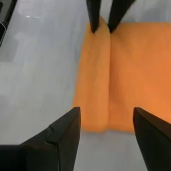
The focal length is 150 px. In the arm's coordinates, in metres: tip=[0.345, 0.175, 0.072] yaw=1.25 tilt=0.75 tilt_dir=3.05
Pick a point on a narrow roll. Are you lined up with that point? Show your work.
Narrow roll: at (95, 75)
Spot straight below the gripper: (116, 125)
Error right in the picture ≈ -0.020 m
Error up in the picture ≈ 0.058 m
Picture right, in the arm's axes = (cos(yaw), sin(yaw)) = (cos(1.25), sin(1.25)) = (0.315, 0.949)
Picture up, in the arm's axes = (-sin(yaw), cos(yaw)) = (-0.949, 0.315)
Move = error right × picture right + error up × picture up = -0.020 × (0.315, 0.949) + 0.058 × (-0.949, 0.315) = (-0.061, -0.001) m
New position = tip + move = (0.345, 0.175) + (-0.061, -0.001) = (0.284, 0.174) m
Distance to move = √((-0.061)² + (-0.001)²) = 0.061 m
Lined up (within 0.02 m)? 0.061 ≥ 0.02, so no
